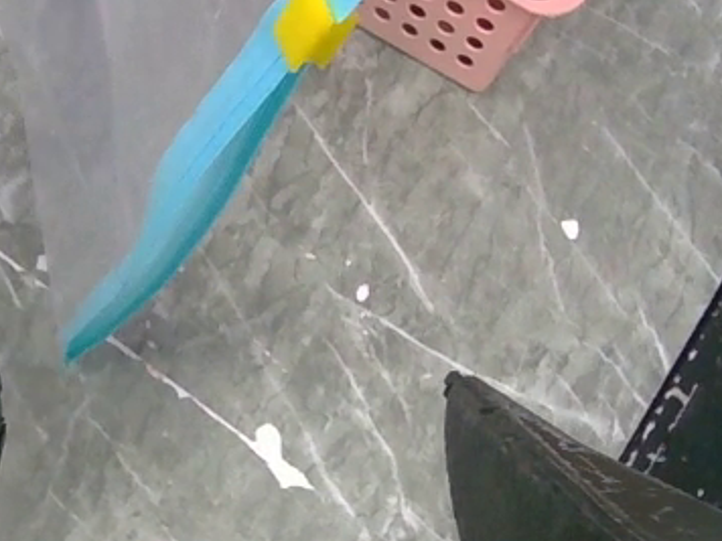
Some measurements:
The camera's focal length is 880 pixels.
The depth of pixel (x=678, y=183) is 44.8 cm.
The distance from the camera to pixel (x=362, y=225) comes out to 40.8 cm.
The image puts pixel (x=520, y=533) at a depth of 10.8 cm.
